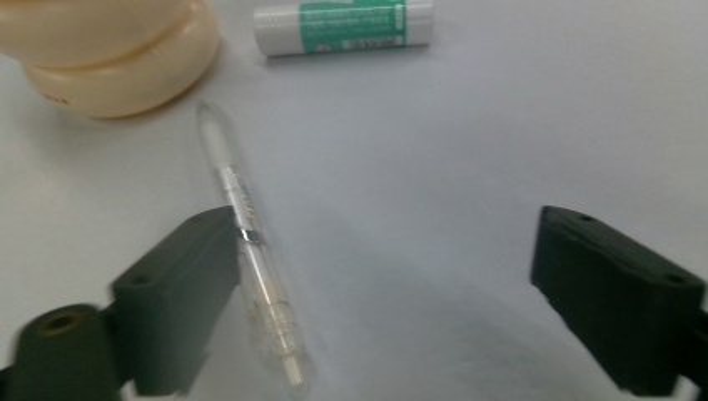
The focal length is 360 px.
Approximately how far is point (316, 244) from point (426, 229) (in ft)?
0.14

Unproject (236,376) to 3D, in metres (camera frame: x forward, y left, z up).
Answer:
(0.122, 0.039, -0.060)

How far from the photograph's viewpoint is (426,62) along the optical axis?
0.20 m

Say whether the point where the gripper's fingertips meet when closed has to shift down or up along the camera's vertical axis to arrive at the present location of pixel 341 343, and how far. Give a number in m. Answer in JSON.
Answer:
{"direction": "down", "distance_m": 0.043}

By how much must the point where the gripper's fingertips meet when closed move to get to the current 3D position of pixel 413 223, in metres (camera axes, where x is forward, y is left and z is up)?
(0.033, -0.015, -0.003)

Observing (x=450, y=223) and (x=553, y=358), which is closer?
(x=553, y=358)

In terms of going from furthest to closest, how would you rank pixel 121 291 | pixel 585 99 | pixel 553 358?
pixel 585 99
pixel 553 358
pixel 121 291

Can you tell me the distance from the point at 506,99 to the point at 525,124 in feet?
0.06

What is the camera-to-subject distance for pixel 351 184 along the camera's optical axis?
0.519 ft

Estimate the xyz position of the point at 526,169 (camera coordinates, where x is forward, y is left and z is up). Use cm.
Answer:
(15.3, -7.3, 1.3)

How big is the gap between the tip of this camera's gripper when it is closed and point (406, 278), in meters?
0.03

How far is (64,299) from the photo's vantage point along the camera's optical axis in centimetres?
14.3

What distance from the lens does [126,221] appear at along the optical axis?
0.524 feet

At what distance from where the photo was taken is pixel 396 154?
0.540 feet

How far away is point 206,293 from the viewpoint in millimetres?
77

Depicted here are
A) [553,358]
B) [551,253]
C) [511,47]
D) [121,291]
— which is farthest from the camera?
[511,47]

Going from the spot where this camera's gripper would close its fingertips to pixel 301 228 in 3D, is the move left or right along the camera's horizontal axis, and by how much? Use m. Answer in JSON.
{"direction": "left", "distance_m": 0.030}

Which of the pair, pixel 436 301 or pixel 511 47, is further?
pixel 511 47

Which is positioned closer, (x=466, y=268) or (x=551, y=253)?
(x=551, y=253)

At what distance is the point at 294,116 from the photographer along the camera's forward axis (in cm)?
18.4

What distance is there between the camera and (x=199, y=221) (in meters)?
0.09

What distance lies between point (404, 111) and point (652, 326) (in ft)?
0.45

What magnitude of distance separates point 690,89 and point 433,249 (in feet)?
0.48

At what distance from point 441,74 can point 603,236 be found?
0.14 m

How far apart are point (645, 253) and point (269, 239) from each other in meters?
0.12

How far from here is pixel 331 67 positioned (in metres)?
0.20

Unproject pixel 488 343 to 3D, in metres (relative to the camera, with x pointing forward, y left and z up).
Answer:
(0.120, -0.045, -0.047)
